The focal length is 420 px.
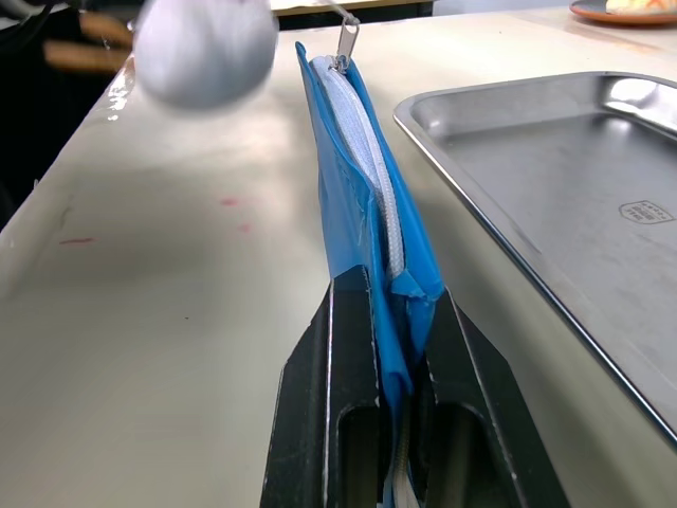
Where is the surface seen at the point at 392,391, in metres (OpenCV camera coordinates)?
(0.008, 0.022, 0.064)

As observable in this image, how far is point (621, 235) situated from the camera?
209mm

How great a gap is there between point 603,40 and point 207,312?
0.585 meters

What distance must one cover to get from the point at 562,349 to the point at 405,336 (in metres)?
0.113

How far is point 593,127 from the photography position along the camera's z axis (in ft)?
0.997

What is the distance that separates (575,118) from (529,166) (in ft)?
0.290

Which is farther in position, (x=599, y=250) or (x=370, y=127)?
(x=599, y=250)

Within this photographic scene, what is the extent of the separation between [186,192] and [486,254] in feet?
0.600

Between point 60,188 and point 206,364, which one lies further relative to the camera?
point 60,188

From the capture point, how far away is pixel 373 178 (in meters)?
0.096

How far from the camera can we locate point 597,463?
12.1cm

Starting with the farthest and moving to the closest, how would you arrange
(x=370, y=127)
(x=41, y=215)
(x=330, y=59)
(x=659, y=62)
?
(x=659, y=62)
(x=41, y=215)
(x=330, y=59)
(x=370, y=127)

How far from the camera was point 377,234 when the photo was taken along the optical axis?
0.085m

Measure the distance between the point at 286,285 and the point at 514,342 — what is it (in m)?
0.097

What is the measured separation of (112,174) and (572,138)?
0.324 meters

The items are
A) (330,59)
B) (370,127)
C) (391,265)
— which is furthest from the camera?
(330,59)

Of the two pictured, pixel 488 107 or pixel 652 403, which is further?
pixel 488 107

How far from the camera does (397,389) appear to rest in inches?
2.55

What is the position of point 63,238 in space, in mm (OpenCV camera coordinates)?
(-153, -5, 231)

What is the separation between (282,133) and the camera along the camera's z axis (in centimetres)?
32.9

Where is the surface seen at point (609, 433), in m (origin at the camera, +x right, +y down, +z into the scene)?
(0.083, 0.057, 0.128)

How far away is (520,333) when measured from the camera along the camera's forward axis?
0.160 metres

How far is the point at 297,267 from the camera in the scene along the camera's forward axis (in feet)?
0.653
